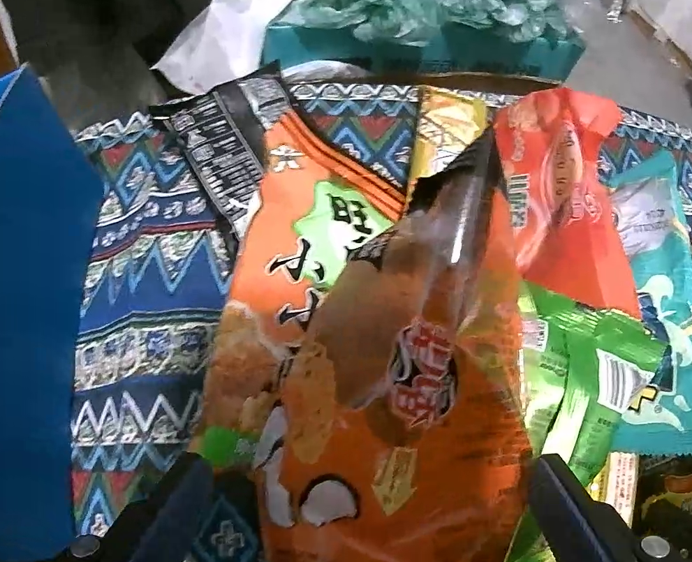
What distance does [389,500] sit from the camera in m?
0.091

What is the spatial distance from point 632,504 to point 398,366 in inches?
6.01

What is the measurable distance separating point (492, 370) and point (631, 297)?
0.105m

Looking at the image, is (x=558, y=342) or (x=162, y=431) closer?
(x=558, y=342)

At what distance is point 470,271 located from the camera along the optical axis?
90mm

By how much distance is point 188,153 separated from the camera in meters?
0.201

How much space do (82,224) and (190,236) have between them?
76mm

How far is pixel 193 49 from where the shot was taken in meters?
0.375

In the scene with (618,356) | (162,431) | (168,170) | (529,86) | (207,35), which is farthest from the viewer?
(529,86)

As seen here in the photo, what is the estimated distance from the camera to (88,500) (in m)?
0.162

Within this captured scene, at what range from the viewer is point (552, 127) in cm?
20.6

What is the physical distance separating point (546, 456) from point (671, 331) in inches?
4.06

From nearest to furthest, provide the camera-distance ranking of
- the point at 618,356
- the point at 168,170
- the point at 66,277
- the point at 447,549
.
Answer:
the point at 447,549
the point at 618,356
the point at 66,277
the point at 168,170

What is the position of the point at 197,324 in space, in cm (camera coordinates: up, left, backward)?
(-1.9, 7.0, -19.3)

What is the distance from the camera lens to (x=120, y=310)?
199 mm

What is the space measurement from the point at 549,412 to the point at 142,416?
167 mm

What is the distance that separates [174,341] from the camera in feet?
0.616

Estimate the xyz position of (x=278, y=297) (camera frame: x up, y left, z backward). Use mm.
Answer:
(-6, 24, -154)

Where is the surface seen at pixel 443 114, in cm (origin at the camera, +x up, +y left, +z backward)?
(9.9, -5.5, -23.4)

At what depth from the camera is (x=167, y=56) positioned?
395 millimetres

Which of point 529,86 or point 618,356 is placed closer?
point 618,356

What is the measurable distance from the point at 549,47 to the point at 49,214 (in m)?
0.466
